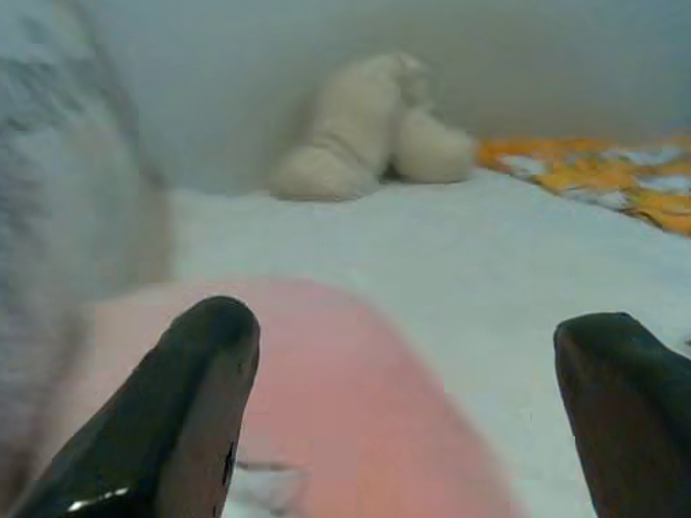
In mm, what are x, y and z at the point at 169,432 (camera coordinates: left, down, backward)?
(20, 20, -62)

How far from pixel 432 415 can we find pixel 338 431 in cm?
6.6

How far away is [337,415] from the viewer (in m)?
0.268

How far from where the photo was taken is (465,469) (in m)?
0.261

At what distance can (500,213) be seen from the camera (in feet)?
3.229

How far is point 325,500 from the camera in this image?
217mm

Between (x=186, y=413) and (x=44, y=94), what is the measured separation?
55.1 centimetres

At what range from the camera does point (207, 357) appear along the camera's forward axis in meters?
0.078

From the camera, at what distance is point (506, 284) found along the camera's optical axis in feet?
2.377

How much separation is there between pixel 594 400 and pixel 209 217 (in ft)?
3.179

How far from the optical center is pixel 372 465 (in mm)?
242

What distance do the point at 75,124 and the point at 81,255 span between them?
21.3cm

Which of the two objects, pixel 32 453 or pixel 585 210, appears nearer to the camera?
pixel 32 453

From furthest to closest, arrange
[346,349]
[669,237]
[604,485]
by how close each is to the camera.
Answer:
[669,237] → [346,349] → [604,485]

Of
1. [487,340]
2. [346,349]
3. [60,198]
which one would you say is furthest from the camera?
[487,340]

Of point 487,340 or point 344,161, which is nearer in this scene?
point 487,340

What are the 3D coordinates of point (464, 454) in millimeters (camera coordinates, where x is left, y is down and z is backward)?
(-60, 99, -275)

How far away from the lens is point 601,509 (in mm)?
85

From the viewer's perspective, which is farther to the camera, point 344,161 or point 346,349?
point 344,161

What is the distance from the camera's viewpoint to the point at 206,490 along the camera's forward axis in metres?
0.074

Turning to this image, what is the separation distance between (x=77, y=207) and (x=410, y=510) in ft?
1.341

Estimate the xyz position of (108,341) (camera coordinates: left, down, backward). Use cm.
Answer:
(15.9, 5.6, -37.3)

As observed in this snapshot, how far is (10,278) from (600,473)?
1.055 feet
